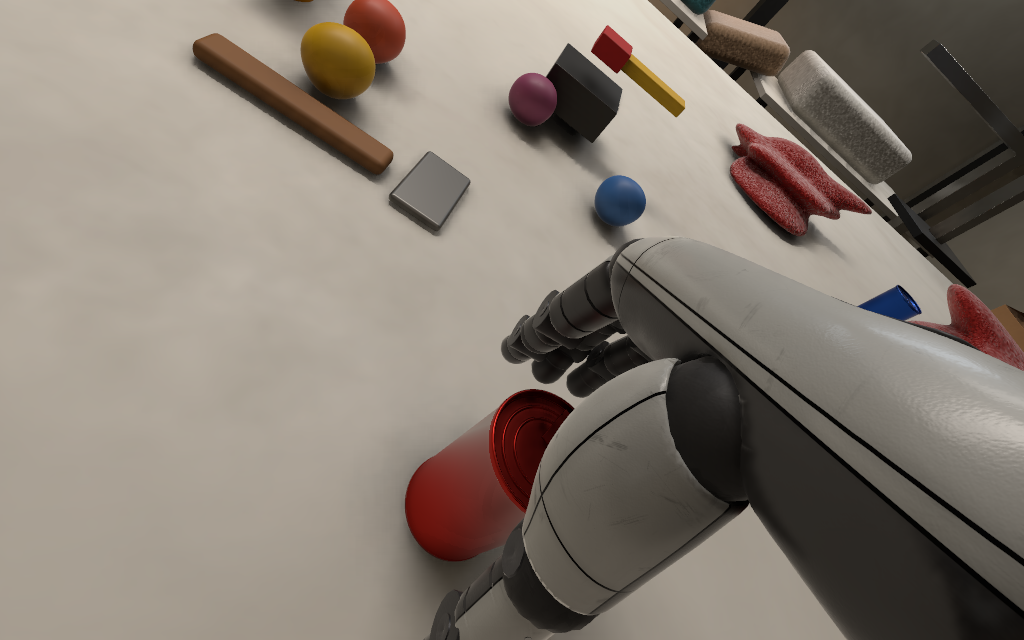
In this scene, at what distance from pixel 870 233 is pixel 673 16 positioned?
15.890 ft

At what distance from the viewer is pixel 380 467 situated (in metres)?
0.265

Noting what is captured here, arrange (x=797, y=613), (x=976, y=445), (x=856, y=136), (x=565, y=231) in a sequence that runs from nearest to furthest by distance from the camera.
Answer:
(x=976, y=445)
(x=797, y=613)
(x=565, y=231)
(x=856, y=136)

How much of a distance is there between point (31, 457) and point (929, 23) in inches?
278.11

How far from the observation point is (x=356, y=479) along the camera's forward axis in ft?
0.836

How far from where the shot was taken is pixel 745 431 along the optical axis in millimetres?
88

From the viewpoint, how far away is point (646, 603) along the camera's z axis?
314mm

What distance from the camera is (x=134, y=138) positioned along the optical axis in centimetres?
29.0

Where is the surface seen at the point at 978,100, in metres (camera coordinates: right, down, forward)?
(2.230, -1.049, 2.208)

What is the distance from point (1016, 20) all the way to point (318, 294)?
7.250 meters

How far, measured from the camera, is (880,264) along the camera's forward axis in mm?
1363

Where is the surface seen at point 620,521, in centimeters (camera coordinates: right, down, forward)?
(2.4, 4.4, 10.2)

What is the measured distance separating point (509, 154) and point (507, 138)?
0.031m

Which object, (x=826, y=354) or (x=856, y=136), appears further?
(x=856, y=136)

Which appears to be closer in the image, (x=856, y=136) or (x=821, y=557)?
(x=821, y=557)

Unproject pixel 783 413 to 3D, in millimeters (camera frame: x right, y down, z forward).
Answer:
(48, 16, 81)

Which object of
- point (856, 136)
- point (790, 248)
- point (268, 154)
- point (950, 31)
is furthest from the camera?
point (950, 31)

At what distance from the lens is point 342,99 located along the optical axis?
421mm

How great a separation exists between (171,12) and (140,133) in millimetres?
145

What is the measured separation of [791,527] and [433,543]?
208mm

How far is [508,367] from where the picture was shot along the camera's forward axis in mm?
359

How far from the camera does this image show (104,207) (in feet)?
0.849

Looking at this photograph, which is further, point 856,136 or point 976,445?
point 856,136
